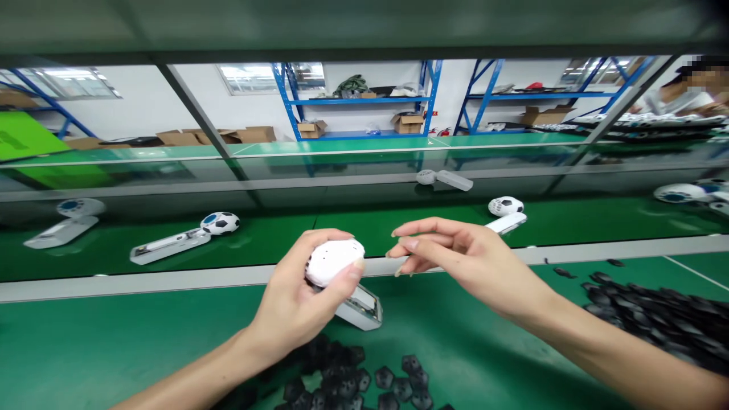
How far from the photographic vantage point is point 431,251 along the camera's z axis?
0.15 m

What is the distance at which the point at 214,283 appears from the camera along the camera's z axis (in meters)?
0.41

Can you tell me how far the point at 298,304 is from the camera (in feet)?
0.47

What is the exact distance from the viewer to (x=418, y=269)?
187mm

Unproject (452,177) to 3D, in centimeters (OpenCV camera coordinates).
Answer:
(25.0, -9.9, 53.9)

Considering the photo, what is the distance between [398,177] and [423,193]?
114mm

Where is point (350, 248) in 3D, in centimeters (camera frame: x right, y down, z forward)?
(-1.9, 5.9, 17.0)

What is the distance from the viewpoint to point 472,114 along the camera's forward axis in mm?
2626

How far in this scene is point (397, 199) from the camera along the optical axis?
61.3 cm

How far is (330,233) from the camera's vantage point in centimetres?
16.7

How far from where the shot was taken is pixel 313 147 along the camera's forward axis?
2.67m

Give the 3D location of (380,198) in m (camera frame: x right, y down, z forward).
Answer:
(0.036, -0.014, 0.613)

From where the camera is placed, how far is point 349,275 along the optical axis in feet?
0.48
